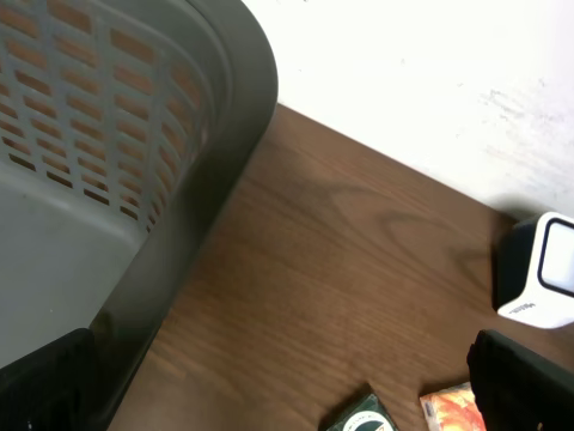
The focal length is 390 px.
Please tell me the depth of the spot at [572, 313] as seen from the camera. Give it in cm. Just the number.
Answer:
45.0
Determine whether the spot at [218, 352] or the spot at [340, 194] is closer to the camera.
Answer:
spot at [218, 352]
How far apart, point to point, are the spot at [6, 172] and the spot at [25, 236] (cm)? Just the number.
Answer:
6.4
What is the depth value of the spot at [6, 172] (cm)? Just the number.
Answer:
34.7
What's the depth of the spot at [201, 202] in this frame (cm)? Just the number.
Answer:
12.7
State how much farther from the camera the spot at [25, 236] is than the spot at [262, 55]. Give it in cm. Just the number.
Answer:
18.0
